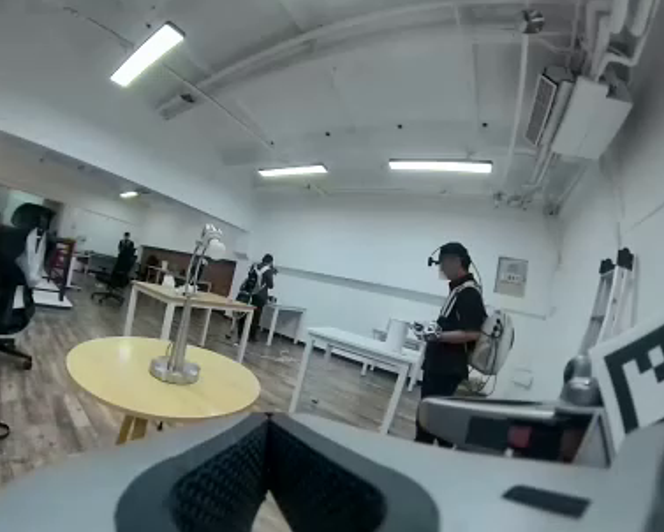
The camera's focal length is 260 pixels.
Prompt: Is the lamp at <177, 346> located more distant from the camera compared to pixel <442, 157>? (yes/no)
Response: no

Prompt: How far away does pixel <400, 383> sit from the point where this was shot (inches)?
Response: It's roughly 73.1 inches from the lens.

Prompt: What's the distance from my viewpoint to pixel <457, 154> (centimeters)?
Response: Somewhere near 361.2 centimeters.

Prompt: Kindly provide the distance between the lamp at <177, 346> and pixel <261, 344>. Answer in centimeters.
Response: About 392.0 centimeters apart.

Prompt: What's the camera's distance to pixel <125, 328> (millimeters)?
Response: Looks like 2137 millimeters.

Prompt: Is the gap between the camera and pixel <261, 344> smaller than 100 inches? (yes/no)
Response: no

